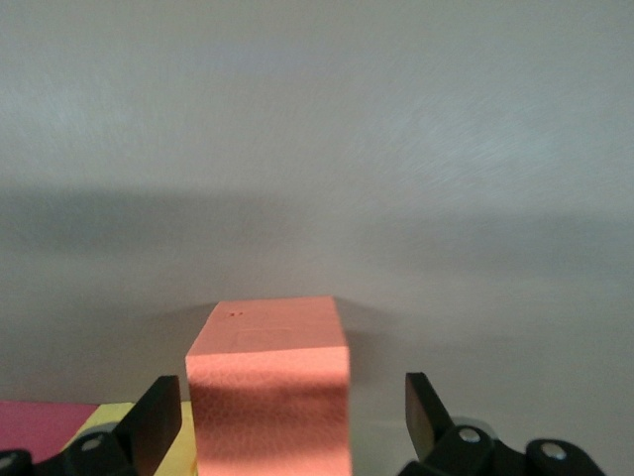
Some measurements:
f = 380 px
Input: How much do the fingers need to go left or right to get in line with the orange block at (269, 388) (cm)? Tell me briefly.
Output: I'd say 0.7 cm to the left.
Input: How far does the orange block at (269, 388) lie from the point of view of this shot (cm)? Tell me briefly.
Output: Roughly 13.8 cm from the viewpoint.
